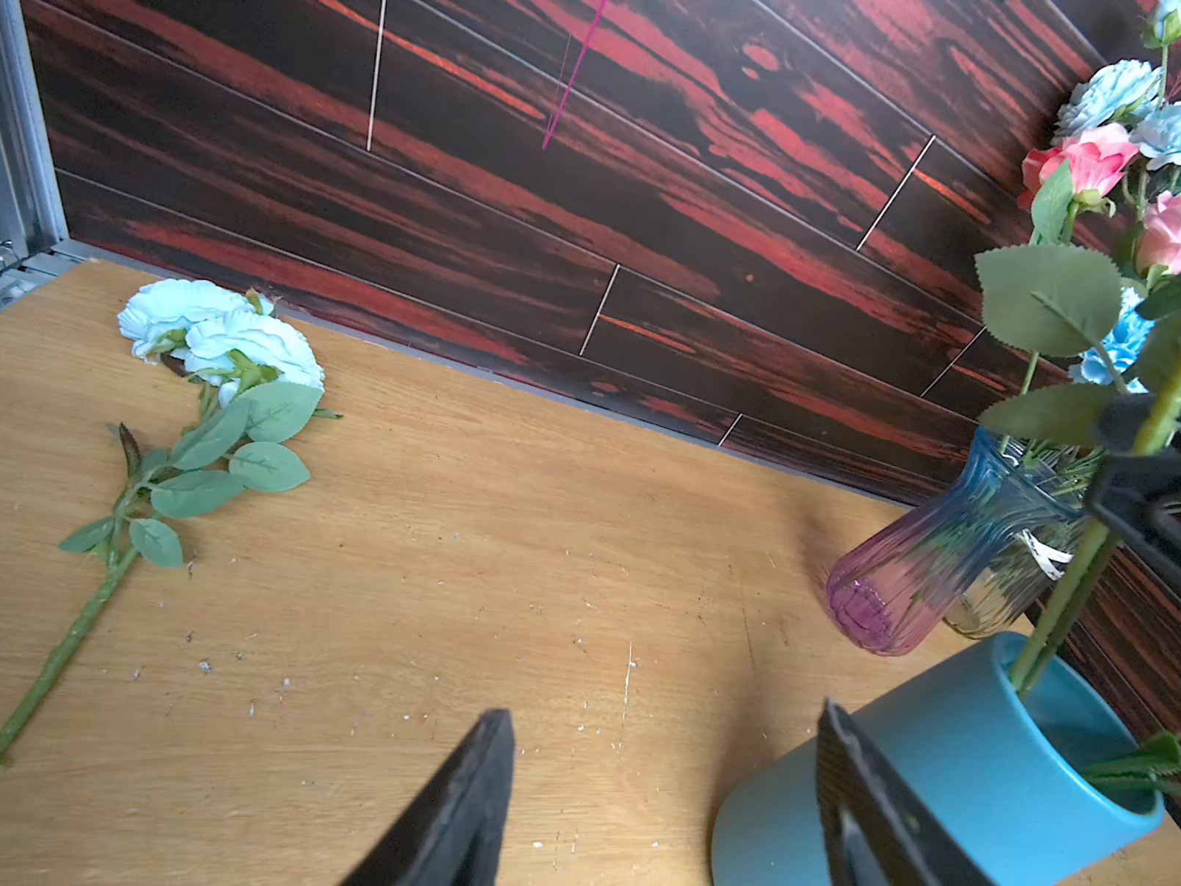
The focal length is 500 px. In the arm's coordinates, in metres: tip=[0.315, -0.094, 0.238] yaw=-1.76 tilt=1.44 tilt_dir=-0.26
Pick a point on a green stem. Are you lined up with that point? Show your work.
Green stem: pixel (1069, 599)
Going straight down, the gripper lands: below the picture
Error right in the picture ≈ 0.162 m
Error up in the picture ≈ 0.071 m
Picture right, in the arm's axes = (cos(yaw), sin(yaw)) = (cos(-1.76), sin(-1.76)) = (-0.188, -0.982)
Picture up, in the arm's axes = (-sin(yaw), cos(yaw)) = (0.982, -0.188)
Move = error right × picture right + error up × picture up = 0.162 × (-0.188, -0.982) + 0.071 × (0.982, -0.188) = (0.039, -0.172) m
Target = tip + move = (0.315, -0.094) + (0.039, -0.172) = (0.354, -0.266) m
Distance to move = √(0.039² + (-0.172)²) = 0.176 m
Lined up (within 0.02 m)? 0.176 ≥ 0.02, so no
